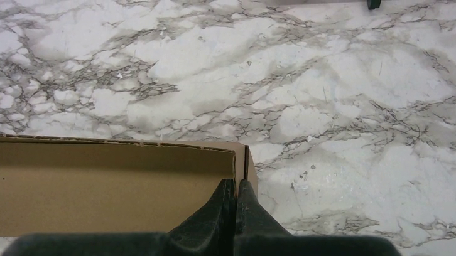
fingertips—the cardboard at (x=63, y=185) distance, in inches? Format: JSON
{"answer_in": 5.6}

